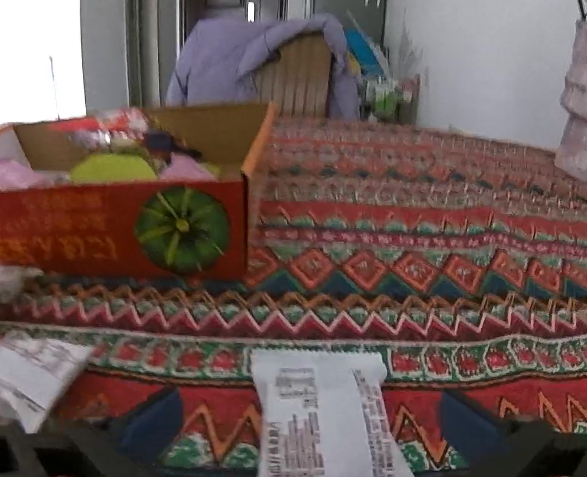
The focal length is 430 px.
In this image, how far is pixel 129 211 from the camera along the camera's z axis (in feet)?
0.784

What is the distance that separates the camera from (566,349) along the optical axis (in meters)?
0.211

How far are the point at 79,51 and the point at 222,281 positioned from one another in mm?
2793

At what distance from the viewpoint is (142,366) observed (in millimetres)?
200

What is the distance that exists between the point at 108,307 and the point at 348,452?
0.548 ft

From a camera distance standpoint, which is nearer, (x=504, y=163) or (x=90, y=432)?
(x=90, y=432)

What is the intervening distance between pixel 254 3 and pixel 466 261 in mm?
4701

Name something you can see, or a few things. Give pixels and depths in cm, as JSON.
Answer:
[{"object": "red cardboard box", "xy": [71, 234], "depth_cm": 24.7}]

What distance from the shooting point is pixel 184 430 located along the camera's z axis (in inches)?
6.57

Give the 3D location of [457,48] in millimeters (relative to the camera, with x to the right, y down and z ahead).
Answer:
(590, -720, 1383)

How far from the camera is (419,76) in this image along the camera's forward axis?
73.66 inches

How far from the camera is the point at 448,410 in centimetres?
11.0

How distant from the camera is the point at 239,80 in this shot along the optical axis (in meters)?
1.131

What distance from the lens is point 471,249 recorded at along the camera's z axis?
1.023ft

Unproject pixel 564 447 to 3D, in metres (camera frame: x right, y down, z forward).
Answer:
(0.055, 0.041, 0.065)

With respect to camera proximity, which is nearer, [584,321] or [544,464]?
[544,464]

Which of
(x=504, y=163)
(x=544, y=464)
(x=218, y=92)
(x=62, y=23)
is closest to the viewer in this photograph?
(x=544, y=464)

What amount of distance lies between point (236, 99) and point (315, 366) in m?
1.073
